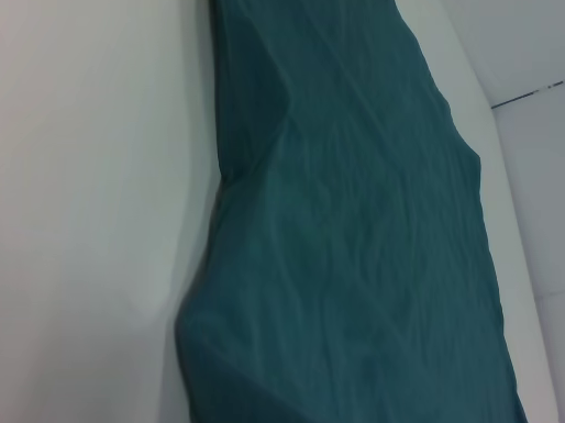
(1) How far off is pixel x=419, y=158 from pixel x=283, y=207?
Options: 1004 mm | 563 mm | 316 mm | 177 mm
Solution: 316 mm
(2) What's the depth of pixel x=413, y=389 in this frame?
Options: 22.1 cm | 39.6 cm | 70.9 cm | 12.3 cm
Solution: 39.6 cm
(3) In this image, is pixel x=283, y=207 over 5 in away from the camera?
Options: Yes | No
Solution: Yes
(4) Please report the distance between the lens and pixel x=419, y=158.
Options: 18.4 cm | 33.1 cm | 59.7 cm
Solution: 59.7 cm
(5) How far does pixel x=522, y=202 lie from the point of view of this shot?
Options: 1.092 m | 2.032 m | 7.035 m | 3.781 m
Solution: 1.092 m
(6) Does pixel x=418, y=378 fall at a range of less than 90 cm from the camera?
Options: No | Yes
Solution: Yes
